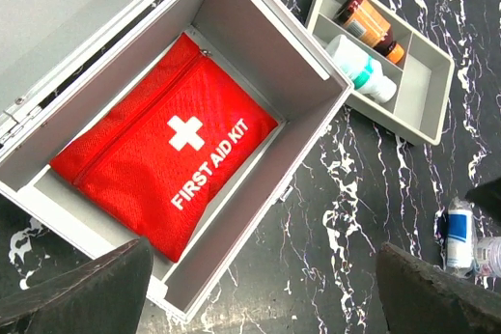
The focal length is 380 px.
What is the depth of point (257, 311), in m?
0.409
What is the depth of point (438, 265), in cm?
53.7
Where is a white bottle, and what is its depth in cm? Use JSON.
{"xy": [353, 61], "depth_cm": 44.3}
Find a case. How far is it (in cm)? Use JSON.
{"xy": [225, 6], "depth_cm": 34.5}
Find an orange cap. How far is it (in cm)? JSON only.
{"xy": [396, 54], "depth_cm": 49.0}
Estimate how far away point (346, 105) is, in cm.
49.0
